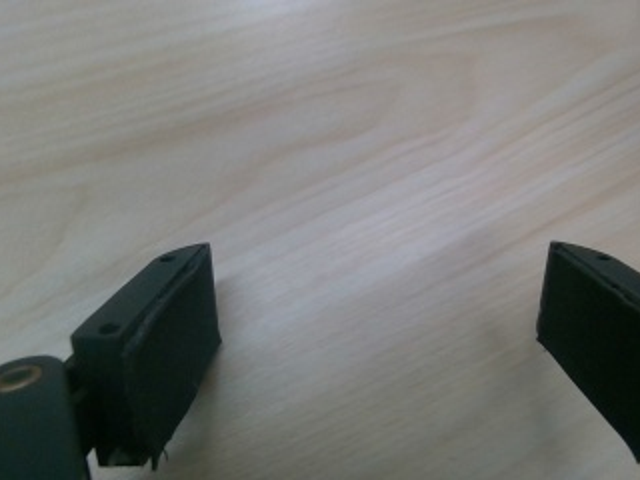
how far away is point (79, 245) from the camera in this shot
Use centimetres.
11.0 centimetres.
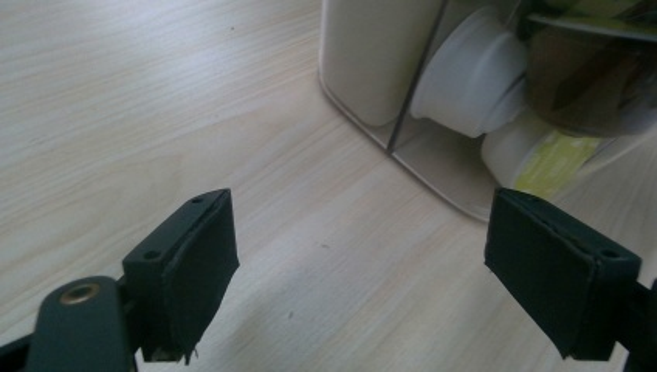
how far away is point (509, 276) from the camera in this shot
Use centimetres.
8.3 centimetres.
